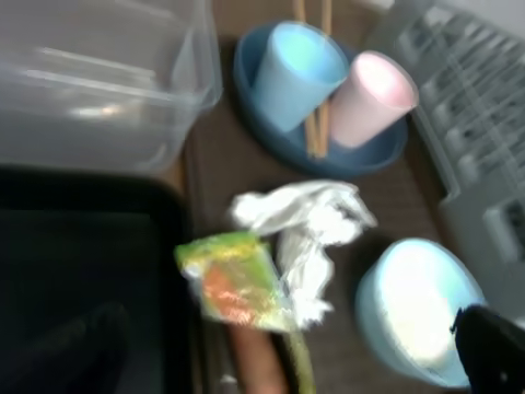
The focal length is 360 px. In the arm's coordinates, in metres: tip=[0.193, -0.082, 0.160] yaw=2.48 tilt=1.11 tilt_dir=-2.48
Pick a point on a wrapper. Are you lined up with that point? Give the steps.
Wrapper: pixel (233, 278)
Spot straight below the gripper: (167, 385)
Error right in the image ≈ 0.021 m
Error up in the image ≈ 0.057 m
Image right, in the arm's axes = (cos(yaw), sin(yaw)) = (cos(2.48), sin(2.48)) = (-0.789, 0.614)
Image up, in the arm's axes = (-sin(yaw), cos(yaw)) = (-0.614, -0.789)
Move = error right × image right + error up × image up = 0.021 × (-0.789, 0.614) + 0.057 × (-0.614, -0.789) = (-0.052, -0.032) m
New position = tip + move = (0.193, -0.082) + (-0.052, -0.032) = (0.141, -0.114) m
Length of the move = √((-0.052)² + (-0.032)²) = 0.061 m
Lined up (within 0.02 m)? 0.061 ≥ 0.02, so no
